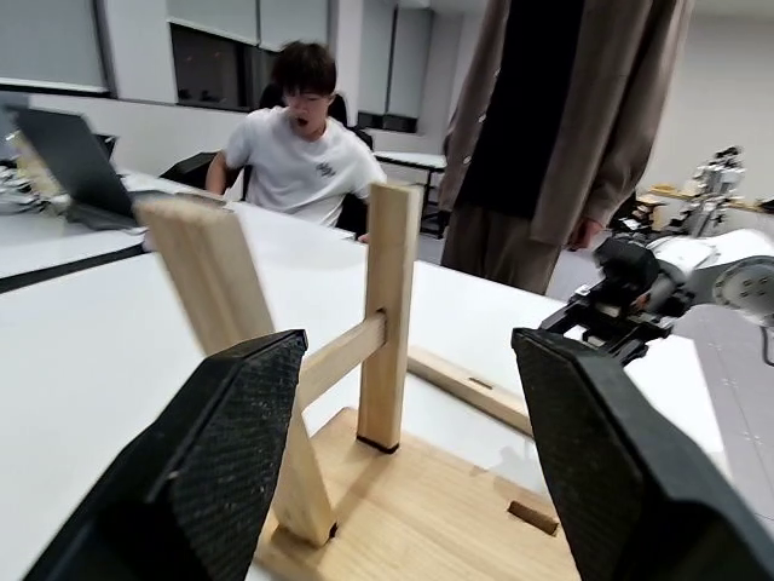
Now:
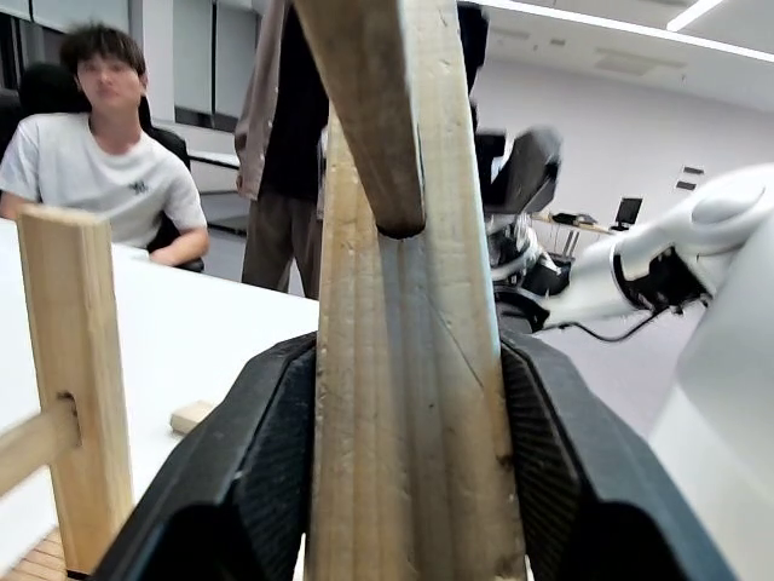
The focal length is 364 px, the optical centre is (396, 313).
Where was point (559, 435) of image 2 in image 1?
on the gripper
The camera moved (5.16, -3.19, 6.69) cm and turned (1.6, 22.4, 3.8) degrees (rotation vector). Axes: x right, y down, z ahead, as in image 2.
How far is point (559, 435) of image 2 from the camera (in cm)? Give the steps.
In image 1: it moves with the camera, so can't triangulate
Depth by eye ≈ 5.7 cm
